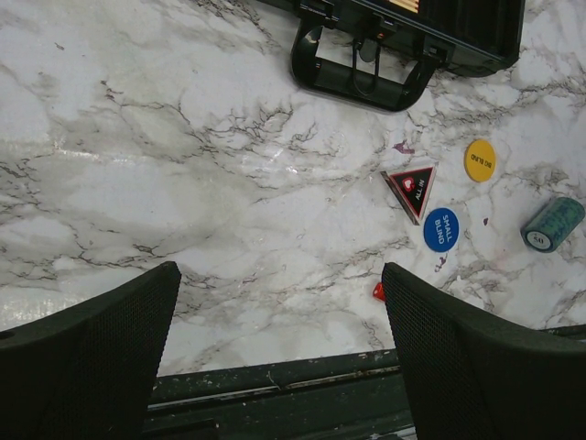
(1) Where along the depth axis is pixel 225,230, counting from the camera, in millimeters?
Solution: 297mm.
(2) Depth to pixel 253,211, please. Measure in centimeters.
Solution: 30.6cm.
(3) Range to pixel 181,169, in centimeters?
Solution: 28.0cm.
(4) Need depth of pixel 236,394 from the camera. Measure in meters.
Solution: 0.312m.
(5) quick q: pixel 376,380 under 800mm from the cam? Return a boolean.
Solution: True
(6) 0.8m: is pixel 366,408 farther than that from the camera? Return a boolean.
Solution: False
